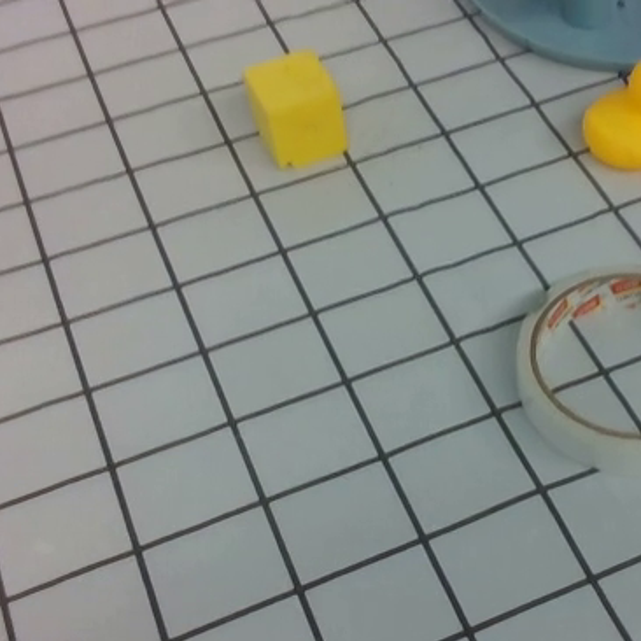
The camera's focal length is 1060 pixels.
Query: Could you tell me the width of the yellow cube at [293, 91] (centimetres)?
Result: 4.1 centimetres
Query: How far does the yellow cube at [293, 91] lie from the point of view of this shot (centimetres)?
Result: 47.5 centimetres
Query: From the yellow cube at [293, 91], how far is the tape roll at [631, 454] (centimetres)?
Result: 22.6 centimetres
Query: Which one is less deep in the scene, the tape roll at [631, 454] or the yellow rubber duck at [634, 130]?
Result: the tape roll
